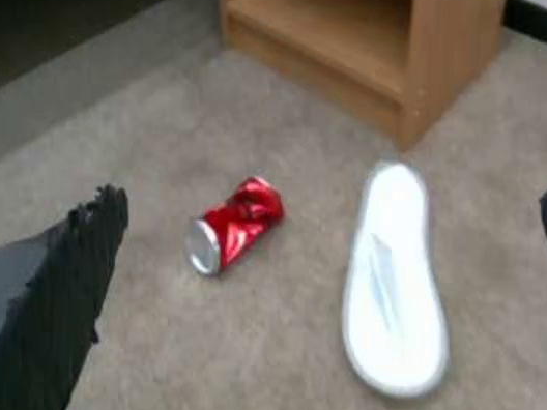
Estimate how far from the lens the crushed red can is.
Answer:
It's 60.0 centimetres away.
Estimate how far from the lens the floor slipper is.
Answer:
It's 54.0 centimetres away.
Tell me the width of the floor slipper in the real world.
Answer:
Just about 10.1 centimetres.
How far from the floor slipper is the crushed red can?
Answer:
Somewhere around 19.1 centimetres.
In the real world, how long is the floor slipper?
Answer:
Probably 24.3 centimetres.
